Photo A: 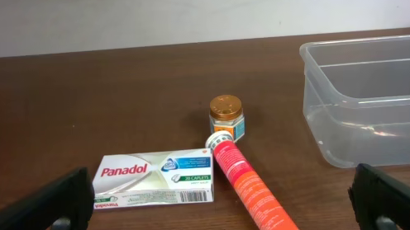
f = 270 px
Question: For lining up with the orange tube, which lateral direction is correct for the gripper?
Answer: Right

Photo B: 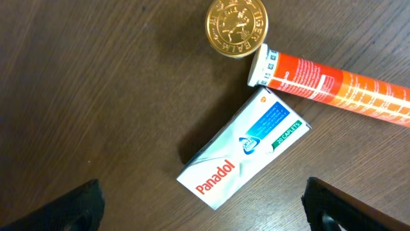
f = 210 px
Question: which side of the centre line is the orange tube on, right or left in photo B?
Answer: Right

